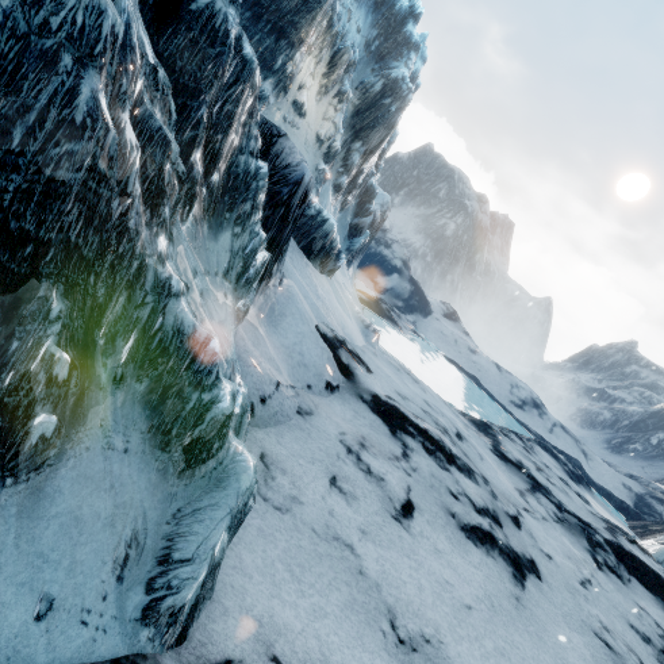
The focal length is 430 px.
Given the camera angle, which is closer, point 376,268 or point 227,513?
point 227,513

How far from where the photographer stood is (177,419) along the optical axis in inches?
130

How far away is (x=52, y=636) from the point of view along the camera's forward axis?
2.34 meters

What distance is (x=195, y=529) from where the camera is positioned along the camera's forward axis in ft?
10.5

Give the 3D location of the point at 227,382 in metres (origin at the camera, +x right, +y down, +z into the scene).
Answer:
(-0.92, 0.43, 3.76)

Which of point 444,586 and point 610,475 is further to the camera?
point 610,475

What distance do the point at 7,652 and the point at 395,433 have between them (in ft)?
26.2

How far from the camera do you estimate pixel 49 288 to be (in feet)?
7.56

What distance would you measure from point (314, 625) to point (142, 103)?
15.2 ft

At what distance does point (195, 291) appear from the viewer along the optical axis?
4.51 m

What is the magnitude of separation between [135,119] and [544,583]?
10.7 metres

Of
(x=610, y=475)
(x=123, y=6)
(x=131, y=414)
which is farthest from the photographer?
(x=610, y=475)

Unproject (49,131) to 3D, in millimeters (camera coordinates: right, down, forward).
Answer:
(-1386, -981, 1970)

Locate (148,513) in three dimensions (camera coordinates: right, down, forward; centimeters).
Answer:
(-132, 128, 307)

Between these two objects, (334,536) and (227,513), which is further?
(334,536)

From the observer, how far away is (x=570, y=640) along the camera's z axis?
809cm

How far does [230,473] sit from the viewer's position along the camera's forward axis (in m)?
3.64

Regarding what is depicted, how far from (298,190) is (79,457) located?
574 cm

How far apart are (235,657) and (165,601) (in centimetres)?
83

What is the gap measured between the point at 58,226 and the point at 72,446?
137 cm

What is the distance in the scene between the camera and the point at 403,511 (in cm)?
705

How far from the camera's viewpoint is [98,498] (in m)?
2.76

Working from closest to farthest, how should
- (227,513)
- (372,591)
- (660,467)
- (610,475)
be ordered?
(227,513) < (372,591) < (610,475) < (660,467)
